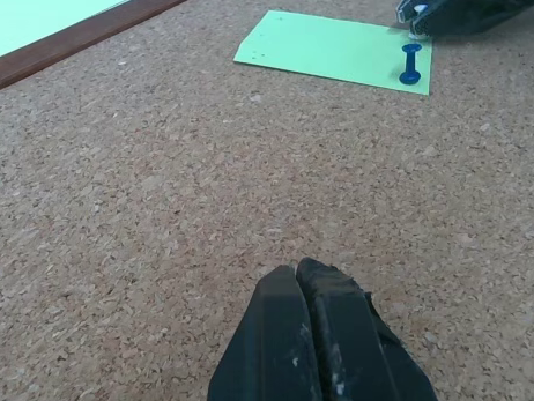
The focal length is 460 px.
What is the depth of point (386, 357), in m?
0.07
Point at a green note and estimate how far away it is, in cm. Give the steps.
Position in the image: (342, 50)
Endpoints: (251, 33), (430, 65)
Size in the image = sqrt((430 - 251)**2 + (65 - 33)**2) = 182 px
Physical size ~ 7.2 cm
Depth = focal length * physical size / size in the image = 460 * 7.2 / 182 = 18.2 cm
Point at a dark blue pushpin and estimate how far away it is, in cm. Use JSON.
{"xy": [412, 75], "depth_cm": 16.0}
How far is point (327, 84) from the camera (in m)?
0.16
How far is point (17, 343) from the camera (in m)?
0.10
